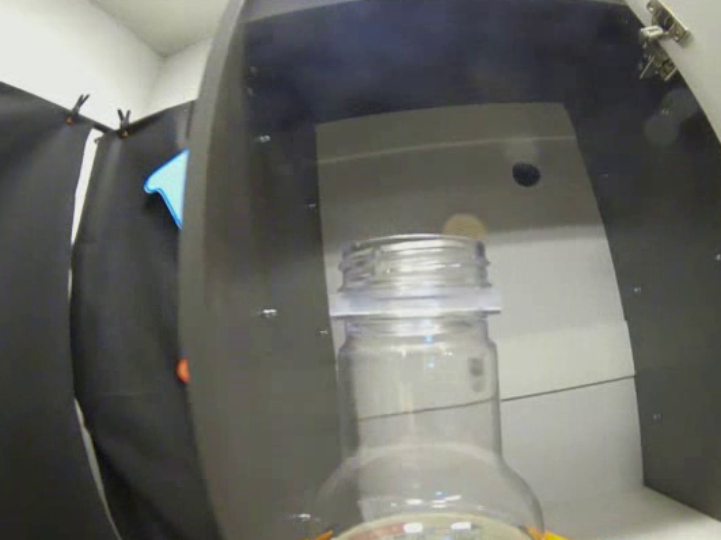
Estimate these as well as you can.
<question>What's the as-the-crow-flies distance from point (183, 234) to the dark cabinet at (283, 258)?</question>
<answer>approx. 131 millimeters</answer>
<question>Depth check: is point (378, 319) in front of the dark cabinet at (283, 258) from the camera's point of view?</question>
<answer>yes</answer>
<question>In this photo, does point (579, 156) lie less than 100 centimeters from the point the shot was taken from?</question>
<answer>yes</answer>
